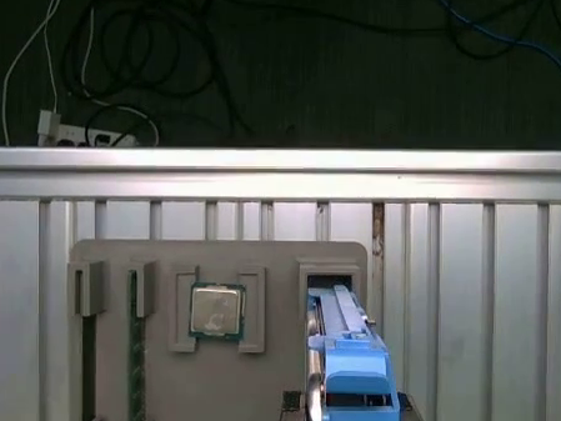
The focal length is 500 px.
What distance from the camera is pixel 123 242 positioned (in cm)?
35.5

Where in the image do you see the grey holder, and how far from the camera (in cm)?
[265,257], 34.6 cm

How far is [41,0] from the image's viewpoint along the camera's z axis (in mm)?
1247

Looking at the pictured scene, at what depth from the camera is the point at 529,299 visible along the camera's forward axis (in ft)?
1.132

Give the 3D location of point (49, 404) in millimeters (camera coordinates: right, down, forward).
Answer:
(-167, 140, 364)

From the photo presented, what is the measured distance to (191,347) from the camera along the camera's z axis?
1.111 ft

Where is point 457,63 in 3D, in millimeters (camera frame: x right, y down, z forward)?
(432, -359, 1178)

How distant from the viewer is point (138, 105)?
122.1cm

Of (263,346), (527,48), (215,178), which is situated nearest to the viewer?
(263,346)

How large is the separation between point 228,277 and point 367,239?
4.04 inches

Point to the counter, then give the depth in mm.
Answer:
(540, 289), 345 mm

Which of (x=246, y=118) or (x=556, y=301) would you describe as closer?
(x=556, y=301)

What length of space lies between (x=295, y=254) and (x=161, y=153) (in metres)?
0.120

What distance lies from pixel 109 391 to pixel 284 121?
3.023 feet

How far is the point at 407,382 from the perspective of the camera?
13.77 inches

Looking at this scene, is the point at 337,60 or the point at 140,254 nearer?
the point at 140,254

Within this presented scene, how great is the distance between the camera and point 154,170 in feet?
1.187

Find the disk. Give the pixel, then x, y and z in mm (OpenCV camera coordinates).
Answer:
(347, 364), at (19, 43, 137)

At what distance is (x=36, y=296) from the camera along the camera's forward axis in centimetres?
36.6

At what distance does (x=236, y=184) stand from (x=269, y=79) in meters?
0.894
